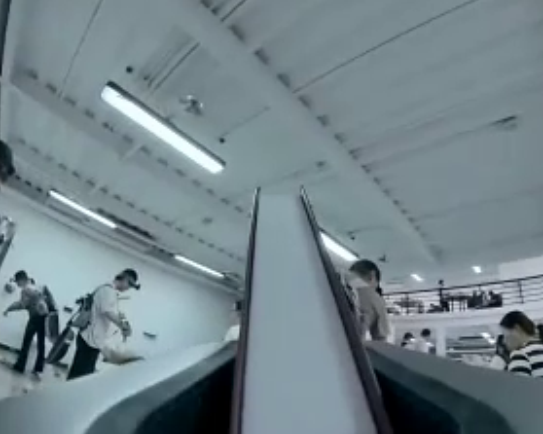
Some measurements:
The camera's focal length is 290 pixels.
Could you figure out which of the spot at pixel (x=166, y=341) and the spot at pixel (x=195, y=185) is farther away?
spot at pixel (x=166, y=341)

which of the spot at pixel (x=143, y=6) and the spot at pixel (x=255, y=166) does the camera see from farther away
spot at pixel (x=255, y=166)

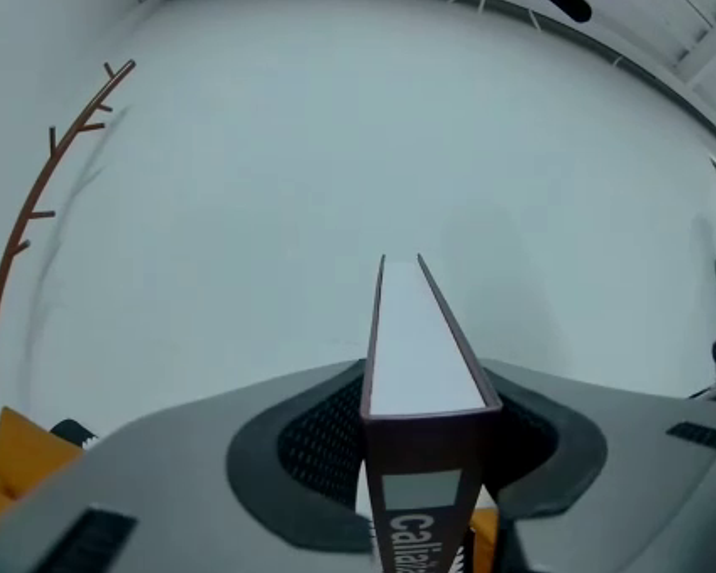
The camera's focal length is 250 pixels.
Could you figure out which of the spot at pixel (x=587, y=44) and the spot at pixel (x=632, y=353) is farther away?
spot at pixel (x=587, y=44)

